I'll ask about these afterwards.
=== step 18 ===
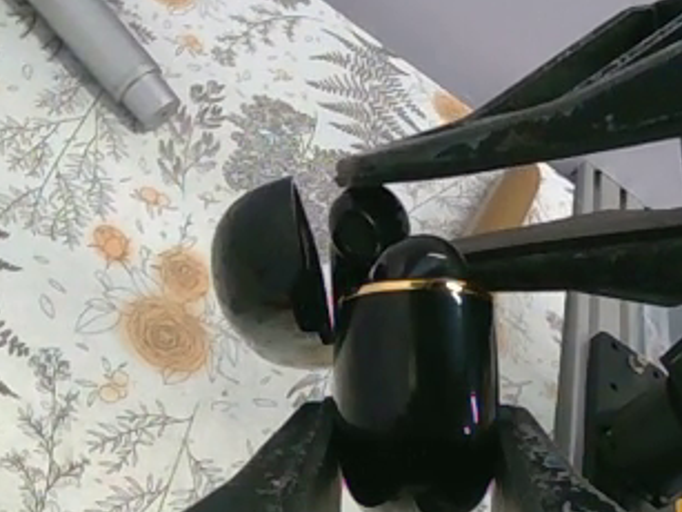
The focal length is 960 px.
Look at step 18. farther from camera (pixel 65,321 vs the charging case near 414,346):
pixel 65,321
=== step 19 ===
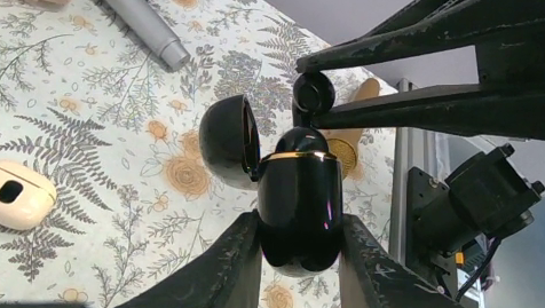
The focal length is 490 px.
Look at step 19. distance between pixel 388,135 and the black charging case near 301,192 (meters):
0.590
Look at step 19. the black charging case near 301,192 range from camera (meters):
0.121
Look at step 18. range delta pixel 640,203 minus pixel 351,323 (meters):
0.714
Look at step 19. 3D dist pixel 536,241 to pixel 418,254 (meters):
0.287
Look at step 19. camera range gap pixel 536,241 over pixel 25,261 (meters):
0.364
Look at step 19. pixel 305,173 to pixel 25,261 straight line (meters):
0.300
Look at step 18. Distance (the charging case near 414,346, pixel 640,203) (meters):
0.764
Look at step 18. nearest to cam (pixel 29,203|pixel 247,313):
pixel 247,313
